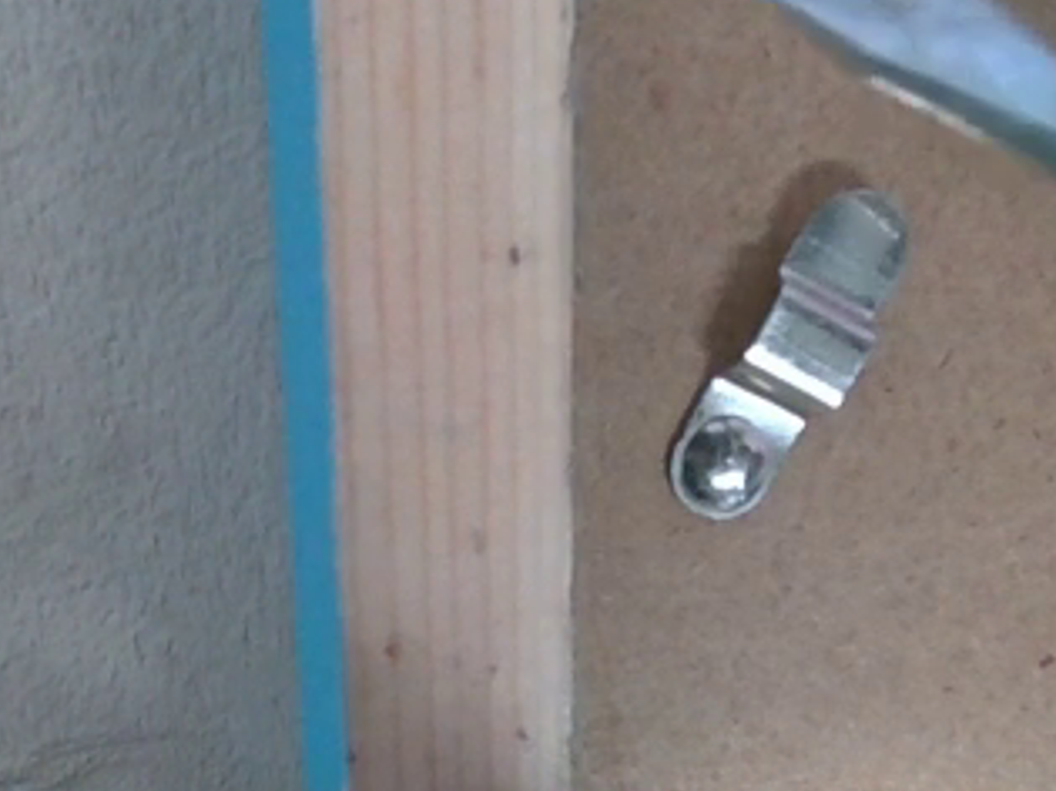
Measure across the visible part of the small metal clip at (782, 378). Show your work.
Physical size ~ 2.3 cm
Opposite edges: (701, 510), (890, 205)
Size in pixels = sqrt((890 - 701)**2 + (510 - 205)**2) = 359 px
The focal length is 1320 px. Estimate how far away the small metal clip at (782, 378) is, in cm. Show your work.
Distance from the camera = focal length * physical size / size in pixels = 1320 * 2.3 / 359 = 8.5 cm
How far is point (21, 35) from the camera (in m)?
0.081
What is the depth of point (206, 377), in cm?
8.9
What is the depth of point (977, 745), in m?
0.099
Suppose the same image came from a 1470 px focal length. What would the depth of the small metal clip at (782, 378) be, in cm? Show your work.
Distance from the camera = focal length * physical size / size in pixels = 1470 * 2.3 / 359 = 9.4 cm
